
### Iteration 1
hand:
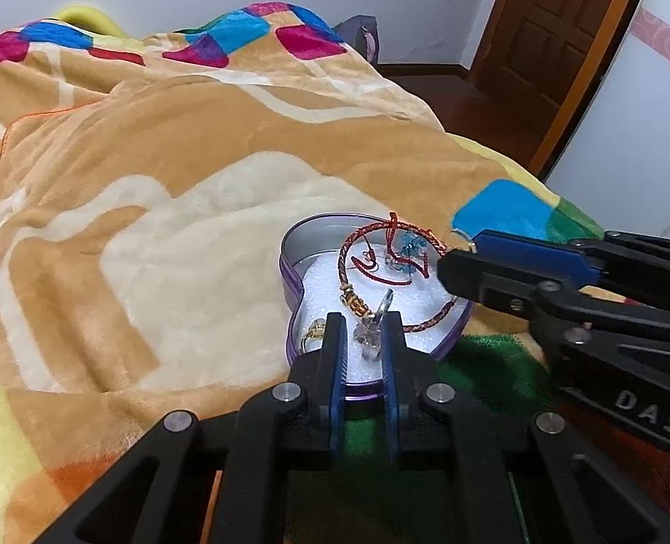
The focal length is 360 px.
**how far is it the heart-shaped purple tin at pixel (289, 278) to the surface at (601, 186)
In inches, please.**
Roughly 46.9 inches in a straight line.

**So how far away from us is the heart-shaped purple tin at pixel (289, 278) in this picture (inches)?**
I'd say 6.6 inches.

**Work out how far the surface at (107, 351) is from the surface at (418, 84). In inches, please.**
approx 78.7 inches


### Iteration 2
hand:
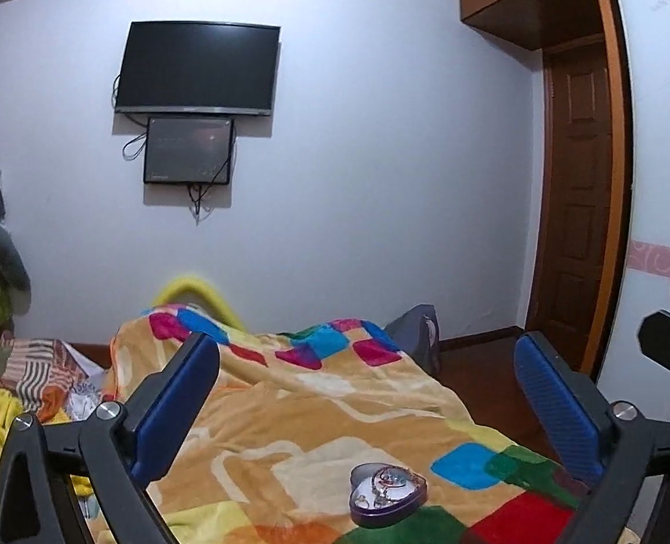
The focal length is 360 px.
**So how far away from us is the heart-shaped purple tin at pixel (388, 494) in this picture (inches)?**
Around 15.4 inches.

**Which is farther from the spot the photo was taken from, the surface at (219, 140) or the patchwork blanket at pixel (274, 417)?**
The surface at (219, 140) is deeper.

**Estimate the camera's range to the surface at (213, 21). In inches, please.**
It's about 49.3 inches away.


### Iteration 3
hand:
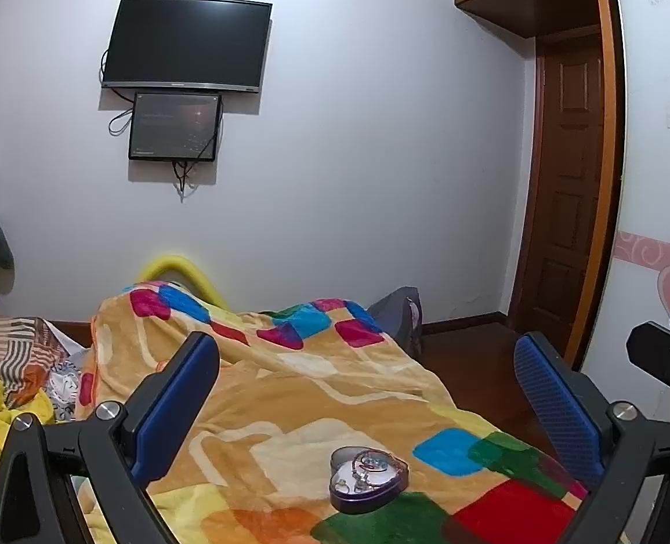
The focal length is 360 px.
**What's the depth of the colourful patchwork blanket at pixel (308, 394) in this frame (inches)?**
About 22.6 inches from the camera.

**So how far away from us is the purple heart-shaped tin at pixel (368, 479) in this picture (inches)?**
I'd say 15.5 inches.

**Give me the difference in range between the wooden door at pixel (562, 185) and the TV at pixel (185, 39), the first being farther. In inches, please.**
22.9 inches.

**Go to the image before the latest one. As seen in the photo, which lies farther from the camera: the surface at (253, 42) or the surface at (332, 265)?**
The surface at (332, 265) lies farther out.

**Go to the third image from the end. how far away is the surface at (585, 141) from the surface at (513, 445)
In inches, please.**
Close to 48.8 inches.

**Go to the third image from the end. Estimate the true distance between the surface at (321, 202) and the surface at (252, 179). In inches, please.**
~2.0 inches

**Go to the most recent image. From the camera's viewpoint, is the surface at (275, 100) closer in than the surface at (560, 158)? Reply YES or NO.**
YES.

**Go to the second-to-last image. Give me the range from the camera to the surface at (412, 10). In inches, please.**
It's 61.6 inches away.

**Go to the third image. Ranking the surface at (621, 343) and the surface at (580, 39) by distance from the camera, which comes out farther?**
The surface at (580, 39) is farther.

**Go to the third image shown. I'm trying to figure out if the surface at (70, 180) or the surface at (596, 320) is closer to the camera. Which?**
The surface at (596, 320) sits closer.

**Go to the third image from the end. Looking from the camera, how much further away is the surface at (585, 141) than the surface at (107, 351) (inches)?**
Just about 29.8 inches.

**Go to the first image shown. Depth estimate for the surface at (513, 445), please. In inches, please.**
It's roughly 2.6 inches from the lens.

